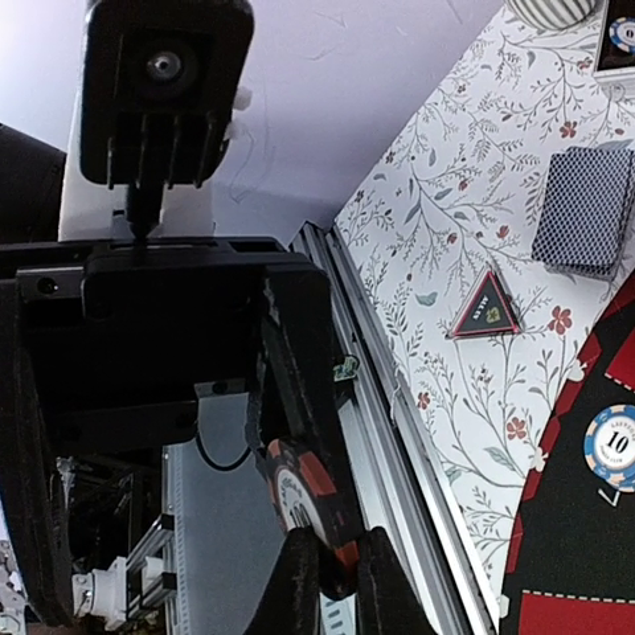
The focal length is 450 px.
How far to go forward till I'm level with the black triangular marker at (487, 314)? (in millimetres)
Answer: About 229 mm, forward only.
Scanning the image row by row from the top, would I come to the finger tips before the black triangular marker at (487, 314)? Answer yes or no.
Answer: No.
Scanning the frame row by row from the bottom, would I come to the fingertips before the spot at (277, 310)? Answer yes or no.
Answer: Yes.
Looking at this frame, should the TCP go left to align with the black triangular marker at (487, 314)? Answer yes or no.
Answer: no
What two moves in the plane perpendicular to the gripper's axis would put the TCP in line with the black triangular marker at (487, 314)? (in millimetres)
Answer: Go 114 mm right and 50 mm down.
